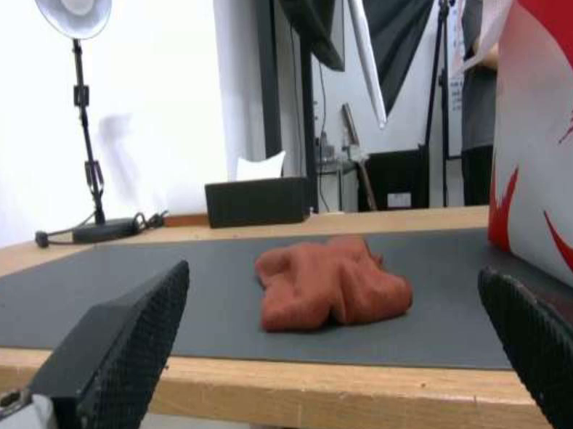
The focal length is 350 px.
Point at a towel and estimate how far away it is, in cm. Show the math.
Position in the image: (331, 282)
Edges: (263, 291), (397, 274)
Apparent span = sqrt((397 - 263)**2 + (291 - 274)**2) = 135 px
Real span ~ 12.0 cm
Distance from the camera = focal length * real span / apparent span = 350 * 12.0 / 135 = 31.1 cm
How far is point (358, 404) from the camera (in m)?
0.213
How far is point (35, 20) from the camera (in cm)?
105.0
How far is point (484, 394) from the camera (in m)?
0.198
